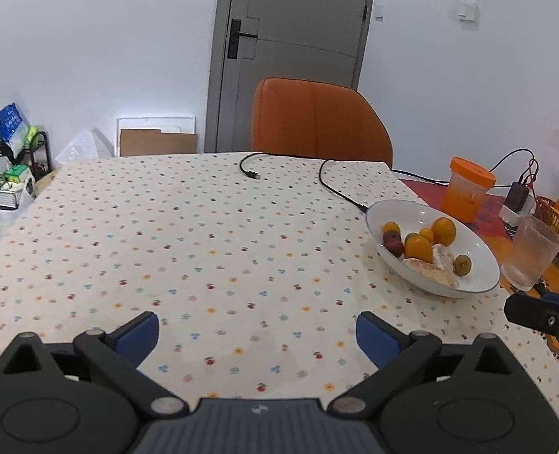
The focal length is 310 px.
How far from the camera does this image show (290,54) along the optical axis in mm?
1594

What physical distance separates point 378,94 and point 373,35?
0.40 meters

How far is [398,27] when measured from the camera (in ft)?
4.27

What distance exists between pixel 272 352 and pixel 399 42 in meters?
1.64

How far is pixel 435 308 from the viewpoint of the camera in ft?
1.05

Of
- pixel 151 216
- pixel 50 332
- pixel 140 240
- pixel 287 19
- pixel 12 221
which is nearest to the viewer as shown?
pixel 50 332

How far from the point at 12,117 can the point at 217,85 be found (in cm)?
124.0

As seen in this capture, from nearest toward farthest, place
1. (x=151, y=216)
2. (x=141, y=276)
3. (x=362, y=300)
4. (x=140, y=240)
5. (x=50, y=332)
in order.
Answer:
(x=50, y=332) → (x=141, y=276) → (x=362, y=300) → (x=140, y=240) → (x=151, y=216)

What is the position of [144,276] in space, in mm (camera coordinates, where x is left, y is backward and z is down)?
(138, -294, 50)

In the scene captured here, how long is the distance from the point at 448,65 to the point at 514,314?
1262 mm

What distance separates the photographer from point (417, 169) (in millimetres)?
1318

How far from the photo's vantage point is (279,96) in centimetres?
71.1

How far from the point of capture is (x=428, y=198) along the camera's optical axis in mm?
614

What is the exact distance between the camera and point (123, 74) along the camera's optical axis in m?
1.43

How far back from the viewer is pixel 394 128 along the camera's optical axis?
57.68 inches

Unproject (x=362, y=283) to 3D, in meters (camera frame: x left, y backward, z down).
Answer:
(-0.095, -0.340, 0.063)

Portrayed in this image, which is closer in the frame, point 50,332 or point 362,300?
point 50,332

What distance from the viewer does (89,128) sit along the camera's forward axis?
4.995ft

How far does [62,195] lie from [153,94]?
139.2 cm

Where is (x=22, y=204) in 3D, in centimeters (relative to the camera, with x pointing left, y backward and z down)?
(133.2, -120.8, -13.6)

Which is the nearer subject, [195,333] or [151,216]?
[195,333]

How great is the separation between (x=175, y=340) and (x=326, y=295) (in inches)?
6.24

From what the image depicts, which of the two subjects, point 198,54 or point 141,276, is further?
point 198,54
